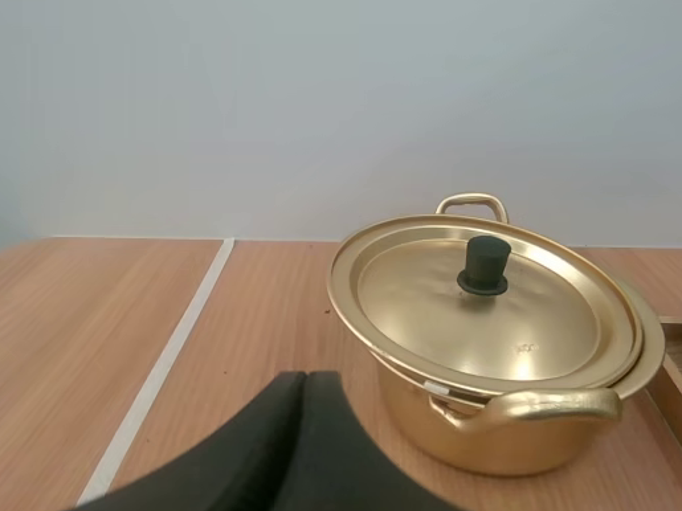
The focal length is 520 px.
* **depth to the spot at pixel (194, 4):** 409 millimeters
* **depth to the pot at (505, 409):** 198 millimeters
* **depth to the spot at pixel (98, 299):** 420 millimeters
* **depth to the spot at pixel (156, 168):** 480 millimeters
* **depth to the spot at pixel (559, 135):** 434 millimeters
